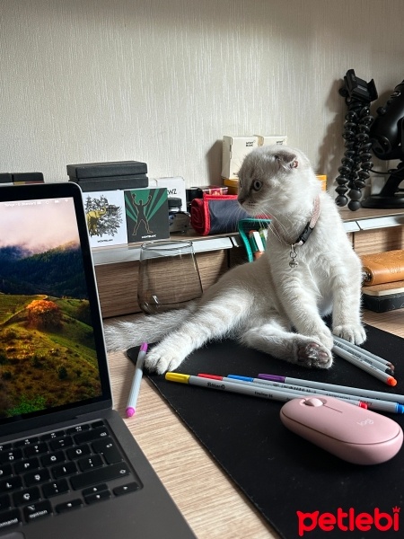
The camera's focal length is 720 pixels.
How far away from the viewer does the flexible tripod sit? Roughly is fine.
I'd say 1419 mm.

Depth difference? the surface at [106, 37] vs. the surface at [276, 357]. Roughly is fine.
Roughly 283 mm.

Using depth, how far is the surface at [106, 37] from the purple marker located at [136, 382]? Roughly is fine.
They're about 630 mm apart.

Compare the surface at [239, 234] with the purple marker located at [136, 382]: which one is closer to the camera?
The purple marker located at [136, 382] is nearer the lens.

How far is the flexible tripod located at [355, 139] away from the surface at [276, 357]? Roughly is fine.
roughly 649 mm

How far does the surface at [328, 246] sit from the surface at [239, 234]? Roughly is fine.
roughly 182 mm

